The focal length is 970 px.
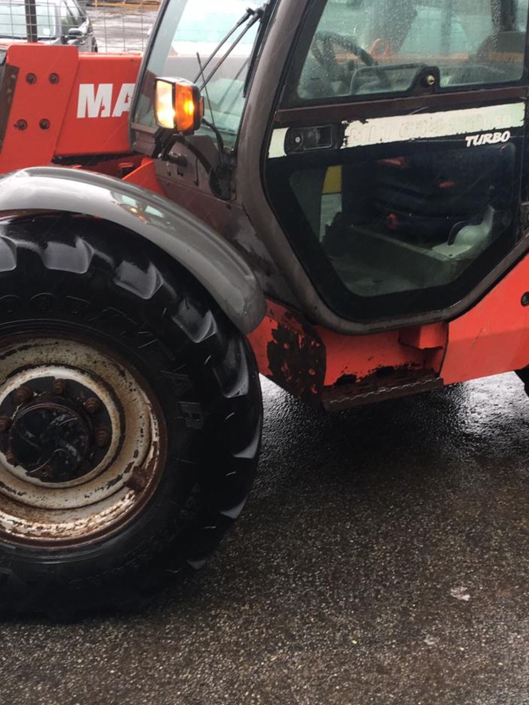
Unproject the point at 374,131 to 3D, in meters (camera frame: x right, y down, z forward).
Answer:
(0.33, -0.66, 2.87)

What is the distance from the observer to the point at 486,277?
10.7 ft

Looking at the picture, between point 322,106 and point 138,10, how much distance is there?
257 inches

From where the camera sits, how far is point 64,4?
388 inches

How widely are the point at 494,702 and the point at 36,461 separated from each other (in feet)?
4.51

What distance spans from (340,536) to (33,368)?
116 cm

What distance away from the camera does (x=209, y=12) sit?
3.11 meters

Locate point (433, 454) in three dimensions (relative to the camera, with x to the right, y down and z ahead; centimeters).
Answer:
(66, 40, 381)

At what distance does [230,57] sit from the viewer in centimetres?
287

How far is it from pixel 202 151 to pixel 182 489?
1005 millimetres

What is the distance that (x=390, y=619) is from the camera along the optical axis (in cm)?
281

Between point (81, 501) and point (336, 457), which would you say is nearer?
point (81, 501)

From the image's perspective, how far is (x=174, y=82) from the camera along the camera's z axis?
2.69 metres

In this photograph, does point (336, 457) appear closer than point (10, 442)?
No

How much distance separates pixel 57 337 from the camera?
8.79ft

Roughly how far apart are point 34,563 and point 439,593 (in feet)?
3.87

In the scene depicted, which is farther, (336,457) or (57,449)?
(336,457)

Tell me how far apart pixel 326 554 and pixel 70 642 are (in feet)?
2.76

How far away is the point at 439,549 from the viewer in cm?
315

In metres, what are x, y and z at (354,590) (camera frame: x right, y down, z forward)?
(0.27, 0.72, 2.94)

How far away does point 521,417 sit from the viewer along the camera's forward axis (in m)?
4.16
